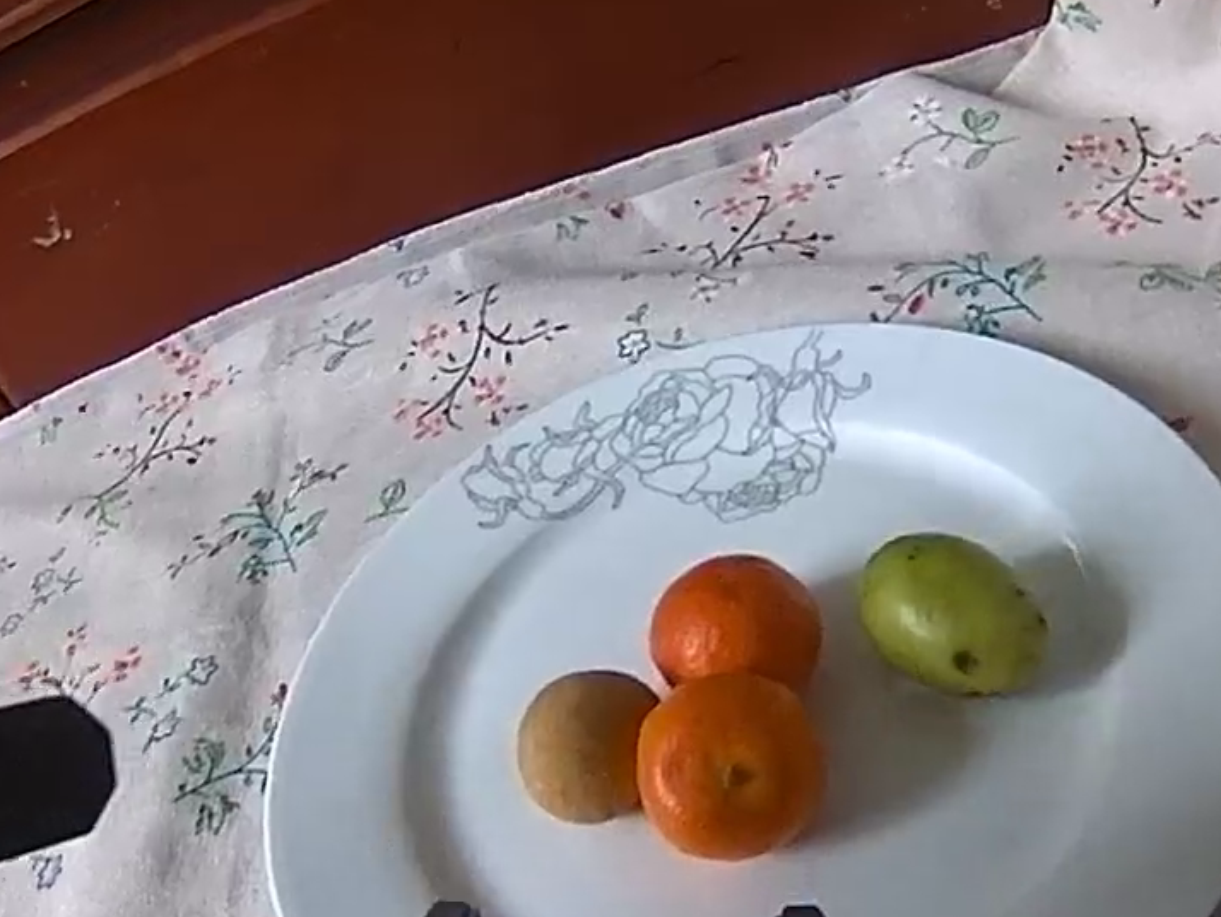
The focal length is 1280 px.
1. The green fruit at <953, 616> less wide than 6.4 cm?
yes
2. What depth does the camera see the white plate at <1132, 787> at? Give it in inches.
8.1 in
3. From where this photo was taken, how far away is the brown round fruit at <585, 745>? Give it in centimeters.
23.2 cm
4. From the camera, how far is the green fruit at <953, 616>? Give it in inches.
8.7 in
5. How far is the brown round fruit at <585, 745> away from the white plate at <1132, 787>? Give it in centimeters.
9.8 cm
